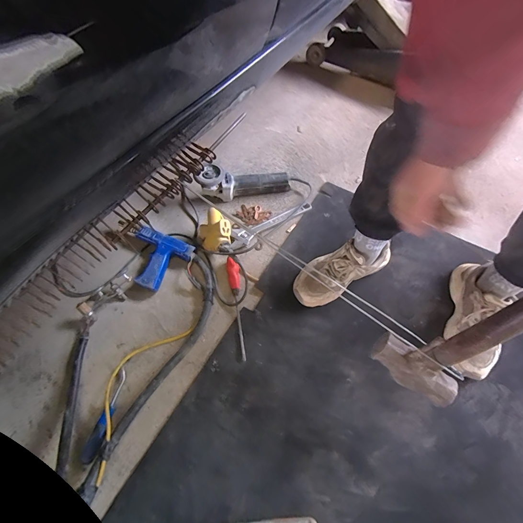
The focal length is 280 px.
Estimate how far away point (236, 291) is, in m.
0.675
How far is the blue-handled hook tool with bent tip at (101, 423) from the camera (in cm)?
57.7
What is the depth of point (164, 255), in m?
0.723
